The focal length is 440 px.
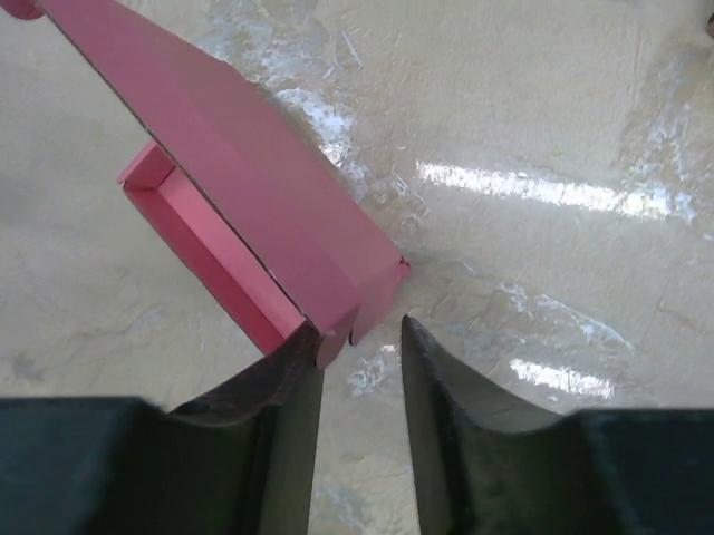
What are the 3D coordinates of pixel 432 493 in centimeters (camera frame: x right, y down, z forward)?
(1.3, 4.2, 8.3)

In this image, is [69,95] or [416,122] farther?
[69,95]

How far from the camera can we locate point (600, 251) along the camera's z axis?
0.671 feet

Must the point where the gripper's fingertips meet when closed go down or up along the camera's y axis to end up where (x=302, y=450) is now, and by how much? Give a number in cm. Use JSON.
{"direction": "down", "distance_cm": 2.3}

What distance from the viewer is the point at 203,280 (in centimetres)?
22.5

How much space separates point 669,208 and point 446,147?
0.345 ft

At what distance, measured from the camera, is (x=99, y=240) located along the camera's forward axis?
0.823ft

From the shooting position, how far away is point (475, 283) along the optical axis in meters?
0.22

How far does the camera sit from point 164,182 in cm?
23.9

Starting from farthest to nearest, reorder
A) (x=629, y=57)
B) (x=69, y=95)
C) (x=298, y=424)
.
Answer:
(x=69, y=95) > (x=629, y=57) > (x=298, y=424)

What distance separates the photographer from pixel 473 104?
20.8cm

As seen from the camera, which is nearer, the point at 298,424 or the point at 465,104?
the point at 298,424

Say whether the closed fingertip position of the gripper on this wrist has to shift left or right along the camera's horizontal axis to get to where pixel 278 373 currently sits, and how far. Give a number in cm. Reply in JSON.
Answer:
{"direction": "left", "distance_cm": 1.7}

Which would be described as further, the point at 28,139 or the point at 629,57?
the point at 28,139

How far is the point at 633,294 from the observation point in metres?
0.20

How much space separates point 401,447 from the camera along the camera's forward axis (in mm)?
231

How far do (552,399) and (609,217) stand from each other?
91mm

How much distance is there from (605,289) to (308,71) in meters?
0.18

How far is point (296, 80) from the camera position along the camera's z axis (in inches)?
8.75

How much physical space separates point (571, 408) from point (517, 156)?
0.12 meters

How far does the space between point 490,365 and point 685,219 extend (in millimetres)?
111

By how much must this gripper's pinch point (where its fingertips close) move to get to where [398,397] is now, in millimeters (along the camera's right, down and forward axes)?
(19, 46, 79)

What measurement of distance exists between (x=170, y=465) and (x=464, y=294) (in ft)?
0.62

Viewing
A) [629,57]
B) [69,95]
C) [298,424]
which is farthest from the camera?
[69,95]

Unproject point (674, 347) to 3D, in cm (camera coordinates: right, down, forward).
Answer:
(14.4, 3.4, 20.3)

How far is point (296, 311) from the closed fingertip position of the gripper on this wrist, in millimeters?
91

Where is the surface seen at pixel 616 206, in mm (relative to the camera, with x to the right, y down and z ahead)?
(116, -31, 202)
